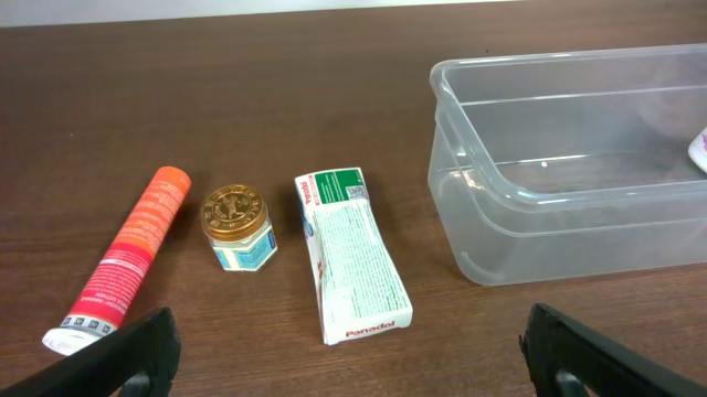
Q: Let me know the length of the jar. I need it in inches. Tell me briefly.
A: Looks like 2.3 inches.
Q: Which is more close to camera, the jar or the container at <568, 183>? Tell me briefly.
A: Closer: the jar
Q: For the jar, is its width over 3.2 inches? Return a boolean.
A: false
